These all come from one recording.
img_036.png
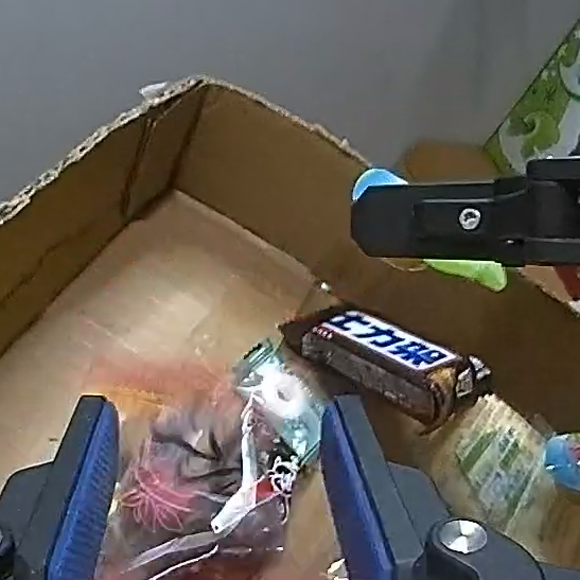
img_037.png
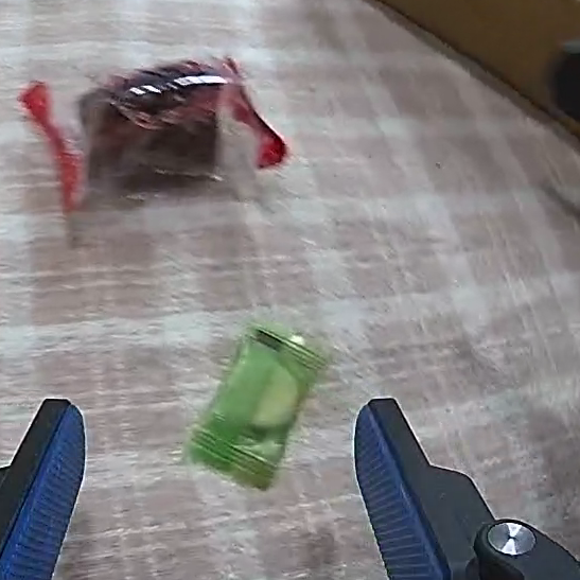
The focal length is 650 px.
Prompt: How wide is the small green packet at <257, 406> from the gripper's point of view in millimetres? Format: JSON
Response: {"estimate_mm": 24}

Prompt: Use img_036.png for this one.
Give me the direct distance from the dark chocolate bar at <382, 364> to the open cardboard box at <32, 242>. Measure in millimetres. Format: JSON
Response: {"estimate_mm": 125}

